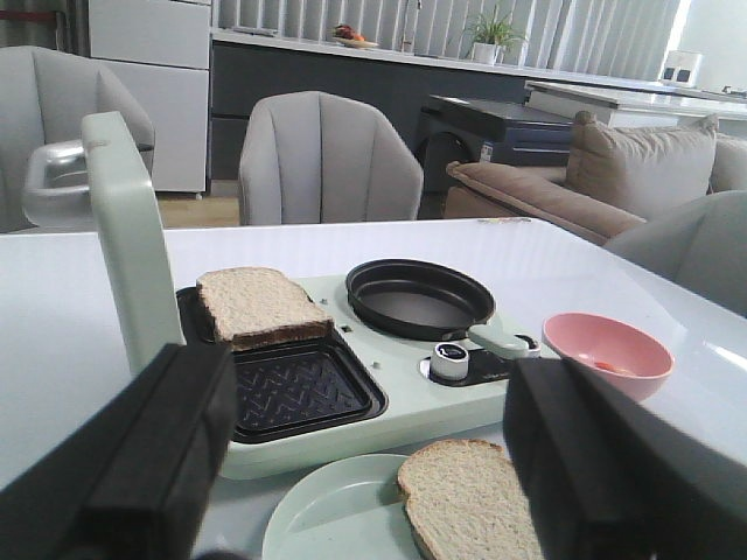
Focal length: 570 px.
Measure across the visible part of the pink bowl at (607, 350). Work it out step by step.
Physical size: about 13.5 cm
Edge pixels: (553, 315), (665, 380)
Size in the image = sqrt((665 - 553)^2 + (380 - 315)^2) = 129 px
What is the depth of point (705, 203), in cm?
106.8
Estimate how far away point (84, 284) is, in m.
0.705
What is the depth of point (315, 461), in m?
0.433
